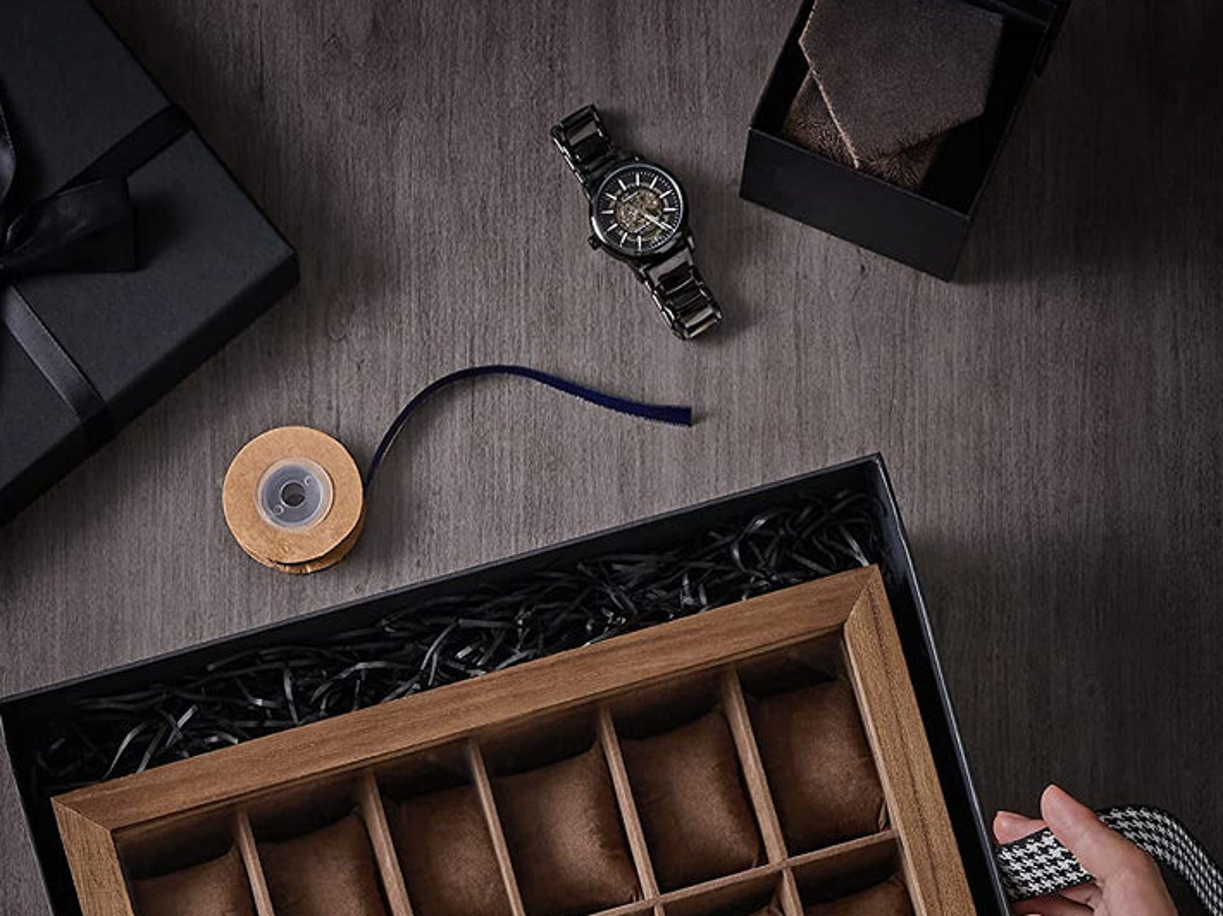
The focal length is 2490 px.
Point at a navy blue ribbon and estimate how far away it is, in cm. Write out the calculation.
Pixel: (529, 372)
Edges: (391, 420), (691, 410)
Apparent span = √((691 − 391)² + (420 − 410)²) = 300 px
Actual span ≈ 13.3 cm
Depth = focal length × actual span / apparent span = 2490 × 13.3 / 300 = 110.4 cm
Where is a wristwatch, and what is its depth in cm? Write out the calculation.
Pixel: (639, 221)
Edges: (572, 112), (707, 329)
Apparent span = √((707 − 572)² + (329 − 112)²) = 256 px
Actual span ≈ 11.2 cm
Depth = focal length × actual span / apparent span = 2490 × 11.2 / 256 = 108.9 cm
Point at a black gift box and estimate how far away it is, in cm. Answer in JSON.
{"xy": [462, 649], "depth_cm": 100.4}
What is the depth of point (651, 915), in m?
0.96
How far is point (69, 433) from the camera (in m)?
1.07
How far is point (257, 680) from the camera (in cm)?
99.9
